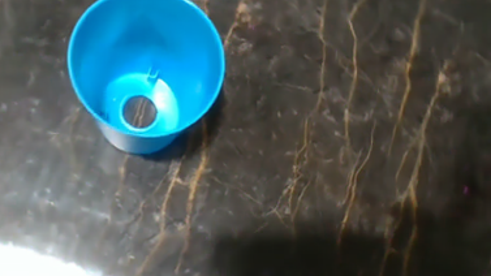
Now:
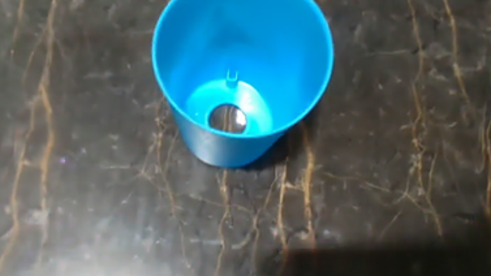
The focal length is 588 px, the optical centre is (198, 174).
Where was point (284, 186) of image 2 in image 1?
[175, 180]
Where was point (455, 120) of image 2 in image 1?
[332, 157]
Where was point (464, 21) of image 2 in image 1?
[365, 75]
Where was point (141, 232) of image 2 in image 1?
[39, 191]
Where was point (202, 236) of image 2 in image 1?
[93, 207]
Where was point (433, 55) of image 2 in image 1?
[330, 98]
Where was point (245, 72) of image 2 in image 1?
[164, 72]
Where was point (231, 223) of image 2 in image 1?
[120, 201]
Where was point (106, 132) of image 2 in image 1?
[29, 94]
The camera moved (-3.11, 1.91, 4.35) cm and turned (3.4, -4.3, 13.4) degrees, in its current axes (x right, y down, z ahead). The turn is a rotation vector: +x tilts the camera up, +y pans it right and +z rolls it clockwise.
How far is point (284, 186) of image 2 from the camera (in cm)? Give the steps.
Same point in image 1: (175, 180)
Lens distortion: small
Without the rotation = (175, 180) rotated by (-3.4, 4.3, -13.4) degrees = (225, 215)
Disparity in x = 225 - 284 = -59 px
Pixels from centre = 225 - 198 = 27 px
Depth = (focal length * move right - pixels from centre * move ahead) / disparity = (588 * (-3.11) - 27 * 4.35) / (-59) = (-1828.68 - 117.45) / (-59) = -1946.13 / (-59) = 33.0 cm
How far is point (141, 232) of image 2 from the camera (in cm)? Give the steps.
Same point in image 1: (39, 191)
Lens distortion: small
Without the rotation = (39, 191) rotated by (-3.4, 4.3, -13.4) degrees = (97, 256)
Disparity in x = 97 - 141 = -44 px
Pixels from centre = 97 - 198 = -101 px
Depth = (focal length * move right - pixels from centre * move ahead) / disparity = (588 * (-3.11) - (-101) * 4.35) / (-44) = (-1828.68 - (-439.35)) / (-44) = -1389.33 / (-44) = 31.6 cm
